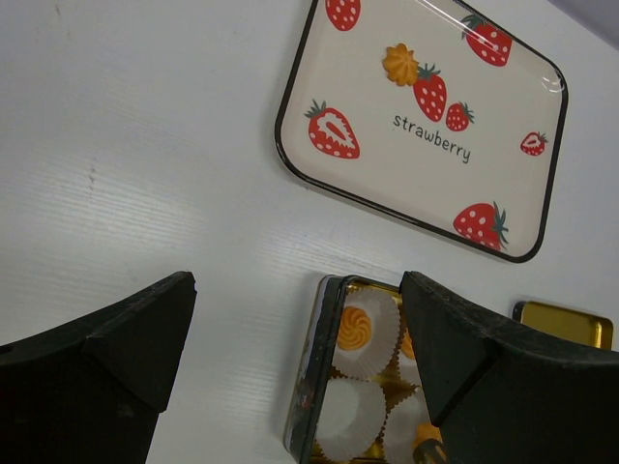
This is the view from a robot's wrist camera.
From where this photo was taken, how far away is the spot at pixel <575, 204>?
approximately 50.4 centimeters

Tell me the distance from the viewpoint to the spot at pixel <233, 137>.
approximately 33.8 centimeters

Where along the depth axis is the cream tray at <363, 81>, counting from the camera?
approximately 38.7 centimeters

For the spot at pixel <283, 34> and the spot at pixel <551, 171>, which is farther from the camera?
the spot at pixel <551, 171>

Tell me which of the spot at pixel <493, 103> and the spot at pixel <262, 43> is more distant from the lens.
the spot at pixel <493, 103>

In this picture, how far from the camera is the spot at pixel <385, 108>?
approximately 39.6 centimeters

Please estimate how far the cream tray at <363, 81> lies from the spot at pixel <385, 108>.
approximately 3.6 centimeters

